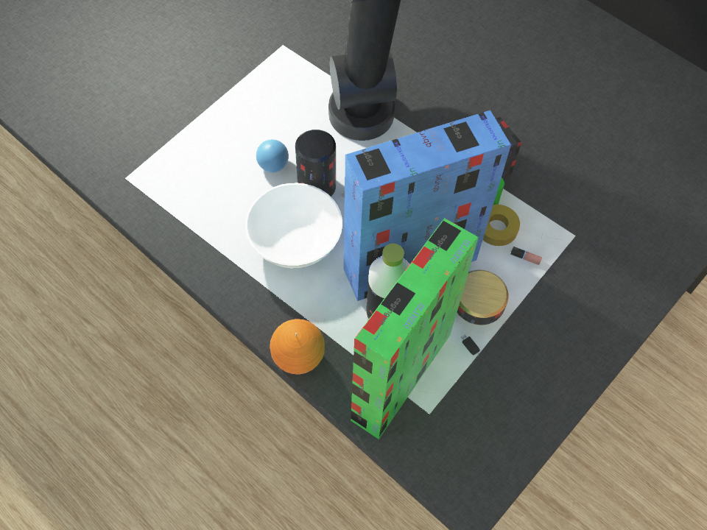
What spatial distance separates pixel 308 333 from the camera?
1.23 meters

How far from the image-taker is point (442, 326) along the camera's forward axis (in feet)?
3.90

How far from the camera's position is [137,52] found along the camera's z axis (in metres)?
1.59

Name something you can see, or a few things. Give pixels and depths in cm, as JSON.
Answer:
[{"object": "plug", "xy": [470, 344], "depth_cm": 130.1}, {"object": "box", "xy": [409, 327], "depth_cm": 98.9}]

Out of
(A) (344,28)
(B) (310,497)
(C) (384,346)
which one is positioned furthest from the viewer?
(B) (310,497)

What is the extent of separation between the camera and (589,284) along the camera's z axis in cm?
136.5

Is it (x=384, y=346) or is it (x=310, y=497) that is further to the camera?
(x=310, y=497)

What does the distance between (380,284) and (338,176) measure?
13.01 inches

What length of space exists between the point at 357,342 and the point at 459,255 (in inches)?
6.81

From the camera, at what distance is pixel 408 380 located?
1176 millimetres

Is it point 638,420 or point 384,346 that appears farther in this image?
point 638,420

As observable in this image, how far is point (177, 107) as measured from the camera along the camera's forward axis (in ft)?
5.01

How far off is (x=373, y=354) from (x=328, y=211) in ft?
1.48

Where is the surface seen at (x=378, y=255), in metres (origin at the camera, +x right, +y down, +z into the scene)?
(0.038, -0.015, 1.233)

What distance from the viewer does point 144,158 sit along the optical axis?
1.47 meters

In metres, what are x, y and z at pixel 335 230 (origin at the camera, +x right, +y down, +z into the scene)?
(-0.030, -0.057, 1.368)

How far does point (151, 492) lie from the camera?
71.09 inches

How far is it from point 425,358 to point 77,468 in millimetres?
992
